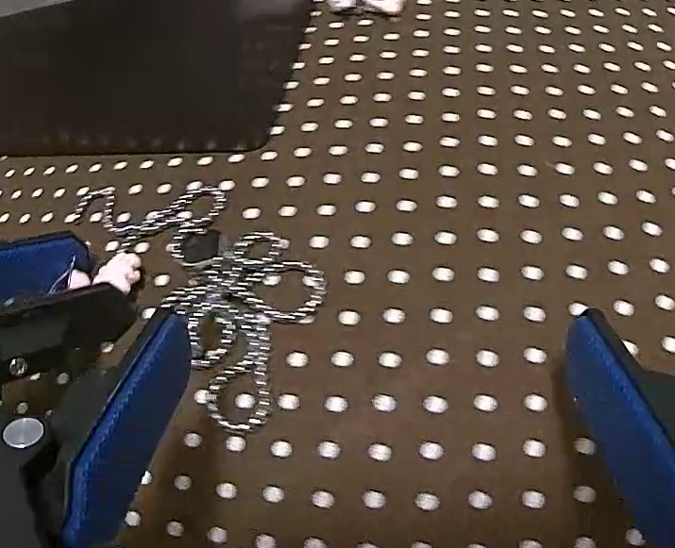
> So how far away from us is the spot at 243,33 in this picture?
About 16.4 cm
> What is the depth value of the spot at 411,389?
About 13.8 cm
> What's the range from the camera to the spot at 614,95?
About 17.3 cm
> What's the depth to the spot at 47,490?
About 7.1 cm
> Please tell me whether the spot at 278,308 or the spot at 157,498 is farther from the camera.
The spot at 278,308
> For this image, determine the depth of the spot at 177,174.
About 19.4 cm
